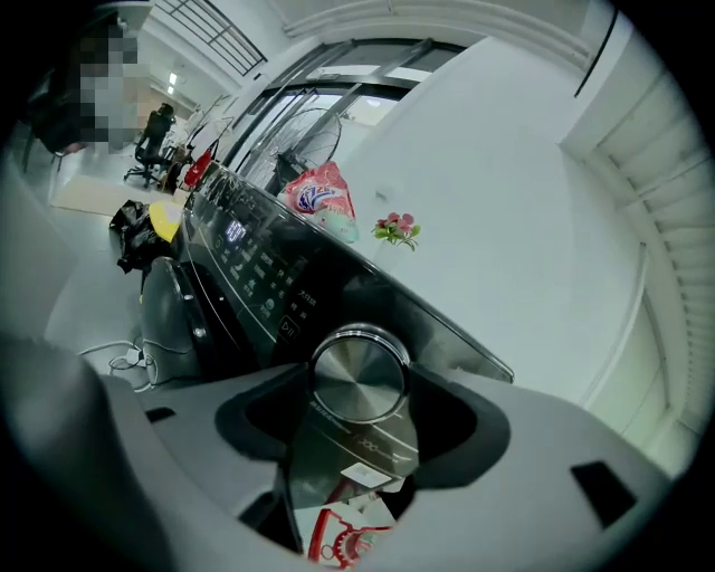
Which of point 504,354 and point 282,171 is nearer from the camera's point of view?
point 504,354

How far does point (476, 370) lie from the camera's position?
0.094 meters

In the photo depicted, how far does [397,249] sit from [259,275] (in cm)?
33.9

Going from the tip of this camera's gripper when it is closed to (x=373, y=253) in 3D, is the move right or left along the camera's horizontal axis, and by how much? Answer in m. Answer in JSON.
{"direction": "right", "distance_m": 0.052}

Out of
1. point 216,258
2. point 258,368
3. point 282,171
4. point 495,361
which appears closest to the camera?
point 495,361

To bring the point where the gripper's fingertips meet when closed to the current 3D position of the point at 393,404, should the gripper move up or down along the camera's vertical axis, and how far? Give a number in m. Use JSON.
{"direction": "down", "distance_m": 0.033}

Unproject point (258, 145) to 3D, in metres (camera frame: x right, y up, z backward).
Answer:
(-1.300, 1.827, -1.684)

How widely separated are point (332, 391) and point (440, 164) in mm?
1152

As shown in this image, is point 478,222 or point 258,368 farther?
point 478,222

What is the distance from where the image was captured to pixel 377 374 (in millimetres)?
100

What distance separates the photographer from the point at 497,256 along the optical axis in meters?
0.699

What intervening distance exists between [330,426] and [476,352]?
0.124 m

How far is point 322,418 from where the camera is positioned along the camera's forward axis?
113 millimetres

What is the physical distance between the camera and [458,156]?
767 millimetres

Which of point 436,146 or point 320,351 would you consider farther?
point 436,146

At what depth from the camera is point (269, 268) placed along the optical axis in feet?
0.434

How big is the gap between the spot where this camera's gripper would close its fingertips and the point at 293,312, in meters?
0.054

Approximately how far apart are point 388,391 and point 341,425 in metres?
0.059

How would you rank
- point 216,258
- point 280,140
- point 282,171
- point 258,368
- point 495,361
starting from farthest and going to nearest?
point 280,140 → point 282,171 → point 216,258 → point 258,368 → point 495,361

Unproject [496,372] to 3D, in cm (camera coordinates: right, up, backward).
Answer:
(9.9, -6.3, -9.0)

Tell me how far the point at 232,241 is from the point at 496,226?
3.447 ft

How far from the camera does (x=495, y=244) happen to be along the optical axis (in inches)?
27.75

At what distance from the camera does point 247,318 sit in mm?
135

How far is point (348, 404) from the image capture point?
102mm

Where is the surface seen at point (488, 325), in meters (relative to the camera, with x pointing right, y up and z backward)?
(0.657, -0.212, -0.699)

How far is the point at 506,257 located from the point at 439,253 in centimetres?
36.1

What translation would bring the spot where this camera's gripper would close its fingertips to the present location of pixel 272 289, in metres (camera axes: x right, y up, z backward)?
(-0.062, 0.047, -0.023)
